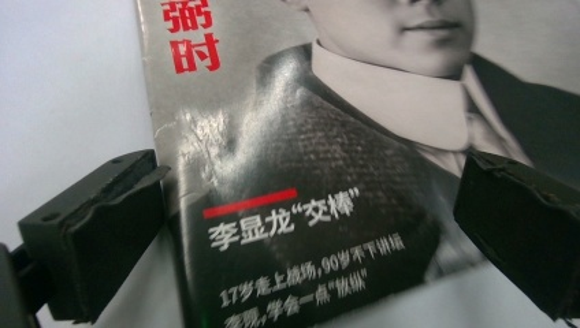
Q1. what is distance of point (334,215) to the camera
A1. Maybe 90mm.

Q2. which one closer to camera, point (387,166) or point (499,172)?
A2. It looks like point (499,172) is nearer.

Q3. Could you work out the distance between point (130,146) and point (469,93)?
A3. 129mm or so.

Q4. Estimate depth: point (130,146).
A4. Approximately 102mm.

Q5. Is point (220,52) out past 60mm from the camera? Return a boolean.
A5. true

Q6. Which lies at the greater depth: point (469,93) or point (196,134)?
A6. Probably point (469,93).

